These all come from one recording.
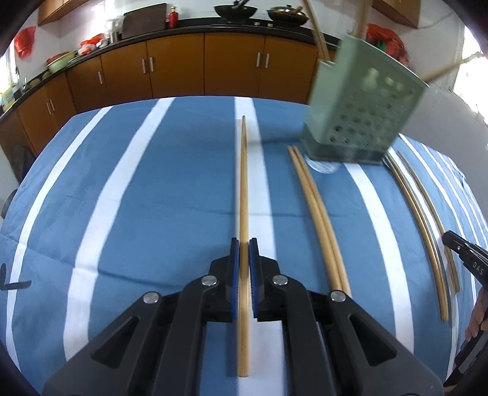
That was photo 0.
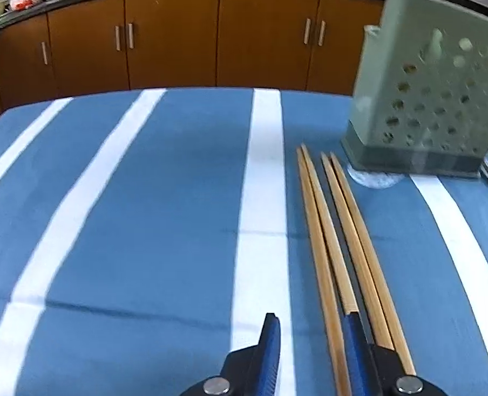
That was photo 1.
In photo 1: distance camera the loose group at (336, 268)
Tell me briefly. It's about 167 millimeters away.
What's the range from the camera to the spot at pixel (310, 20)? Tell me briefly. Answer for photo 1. Estimated at 1167 millimeters.
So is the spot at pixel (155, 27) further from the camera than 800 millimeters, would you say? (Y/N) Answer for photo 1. Y.
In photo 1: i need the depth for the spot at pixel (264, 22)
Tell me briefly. 1182 millimeters from the camera.
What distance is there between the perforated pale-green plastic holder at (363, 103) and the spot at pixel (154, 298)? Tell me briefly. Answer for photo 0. Estimated: 219 millimeters.
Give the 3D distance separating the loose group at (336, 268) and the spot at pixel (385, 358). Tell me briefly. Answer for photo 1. 89 millimeters
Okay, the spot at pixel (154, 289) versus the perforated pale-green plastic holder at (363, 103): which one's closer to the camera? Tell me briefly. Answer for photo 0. It looks like the spot at pixel (154, 289) is nearer.
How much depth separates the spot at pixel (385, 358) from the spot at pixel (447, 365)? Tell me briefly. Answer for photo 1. That's about 41 millimeters.
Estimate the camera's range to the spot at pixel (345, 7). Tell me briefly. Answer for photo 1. I'd estimate 1118 millimeters.
